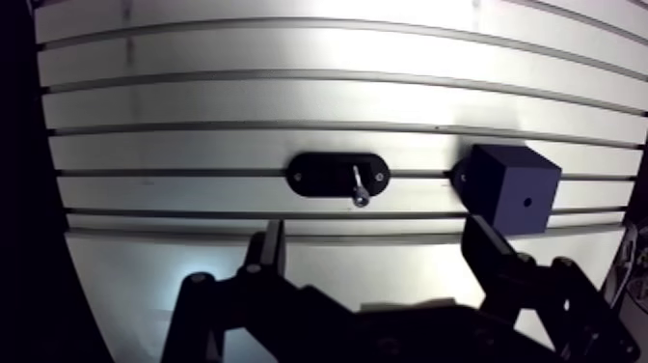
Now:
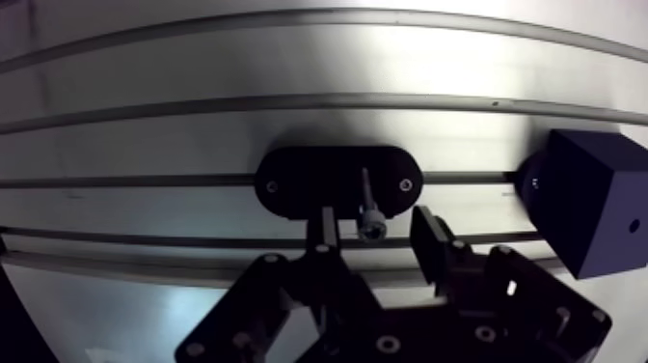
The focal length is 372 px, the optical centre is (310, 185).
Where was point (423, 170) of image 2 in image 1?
[391, 168]
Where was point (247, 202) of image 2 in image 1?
[279, 187]
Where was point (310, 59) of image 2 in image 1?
[325, 100]
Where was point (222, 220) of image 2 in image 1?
[260, 200]
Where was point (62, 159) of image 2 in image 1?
[141, 155]
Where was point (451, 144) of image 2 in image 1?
[408, 153]
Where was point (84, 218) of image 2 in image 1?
[152, 199]
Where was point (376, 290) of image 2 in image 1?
[360, 248]
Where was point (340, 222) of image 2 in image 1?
[337, 201]
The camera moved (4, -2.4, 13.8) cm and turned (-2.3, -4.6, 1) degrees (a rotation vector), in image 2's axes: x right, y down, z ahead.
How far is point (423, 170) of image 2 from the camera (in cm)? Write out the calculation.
Match in image 1: (391, 168)
Lens distortion: small
Corrected for the turn = (391, 168) rotated by (2.3, 4.6, -1) degrees = (423, 151)
Disparity in y = 151 − 170 = -19 px
Pixels from centre = 151 − 185 = -34 px
Depth = (focal length × move down − pixels from centre × move ahead) / disparity = (372 × (-2.4) − (-34) × 13.8) / (-19) = (-892.8 − (-469.2)) / (-19) = -423.6 / (-19) = 22.3 cm
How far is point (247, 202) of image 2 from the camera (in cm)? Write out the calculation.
Match in image 1: (279, 187)
Lens distortion: small
Corrected for the turn = (279, 187) rotated by (2.3, 4.6, -1) degrees = (309, 172)
Disparity in x = 309 − 247 = 62 px
Pixels from centre = 309 − 310 = -1 px
Depth = (focal length × move right − pixels from centre × move ahead) / disparity = (372 × 4 − (-1) × 13.8) / 62 = (1488 − (-13.8)) / 62 = 1501.8 / 62 = 24.2 cm
